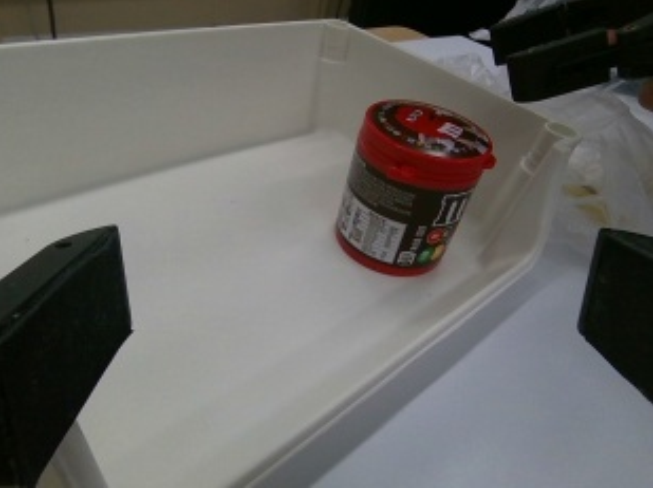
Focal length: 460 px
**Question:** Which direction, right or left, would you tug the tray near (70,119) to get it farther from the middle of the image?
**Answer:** left

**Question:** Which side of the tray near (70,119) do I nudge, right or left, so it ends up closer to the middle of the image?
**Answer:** left

